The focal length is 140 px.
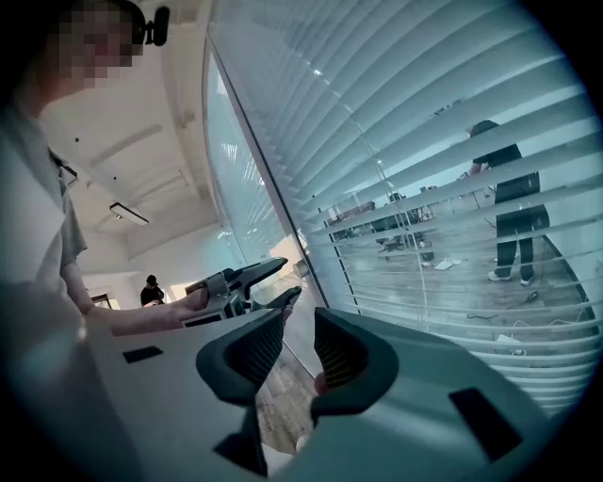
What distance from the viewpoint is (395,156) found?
0.093 meters

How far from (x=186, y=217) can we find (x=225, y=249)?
150.5cm

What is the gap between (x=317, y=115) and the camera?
5.21 inches

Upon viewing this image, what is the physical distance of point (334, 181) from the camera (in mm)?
157

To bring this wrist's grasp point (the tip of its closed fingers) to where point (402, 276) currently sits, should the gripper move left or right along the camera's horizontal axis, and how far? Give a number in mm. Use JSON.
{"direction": "right", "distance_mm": 118}

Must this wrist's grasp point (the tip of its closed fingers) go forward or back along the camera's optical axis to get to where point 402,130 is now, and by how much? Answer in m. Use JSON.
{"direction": "back", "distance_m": 0.029}

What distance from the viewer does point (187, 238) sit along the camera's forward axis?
343.0cm

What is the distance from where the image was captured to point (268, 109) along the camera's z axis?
0.635 ft

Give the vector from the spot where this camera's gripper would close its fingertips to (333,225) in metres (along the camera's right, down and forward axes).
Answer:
(0.053, -0.071, 0.081)

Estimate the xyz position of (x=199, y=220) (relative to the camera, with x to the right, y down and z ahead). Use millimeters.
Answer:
(-2909, -524, 3639)

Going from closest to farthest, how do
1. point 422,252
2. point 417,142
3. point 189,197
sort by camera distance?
point 417,142, point 422,252, point 189,197

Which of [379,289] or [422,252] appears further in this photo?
[379,289]

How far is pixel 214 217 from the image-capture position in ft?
12.632

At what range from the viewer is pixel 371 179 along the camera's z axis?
119 millimetres

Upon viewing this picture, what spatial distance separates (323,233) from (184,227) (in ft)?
15.189

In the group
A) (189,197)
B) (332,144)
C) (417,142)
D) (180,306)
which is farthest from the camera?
(189,197)

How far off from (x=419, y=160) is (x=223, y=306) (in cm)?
25.7

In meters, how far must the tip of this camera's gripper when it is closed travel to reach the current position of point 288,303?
0.143

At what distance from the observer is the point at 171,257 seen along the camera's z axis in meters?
3.143

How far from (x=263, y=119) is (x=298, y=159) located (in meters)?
0.127

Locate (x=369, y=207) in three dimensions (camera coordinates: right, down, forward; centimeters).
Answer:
(7.2, -3.2, 13.5)

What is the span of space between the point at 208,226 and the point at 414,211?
456.8 cm

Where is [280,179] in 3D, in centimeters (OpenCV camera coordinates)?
(-3.2, -10.3, 23.4)

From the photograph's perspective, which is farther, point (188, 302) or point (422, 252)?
point (188, 302)

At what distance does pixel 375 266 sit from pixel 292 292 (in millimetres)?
149

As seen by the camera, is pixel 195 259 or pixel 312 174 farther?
pixel 195 259

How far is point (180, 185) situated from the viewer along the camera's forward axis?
2.727m
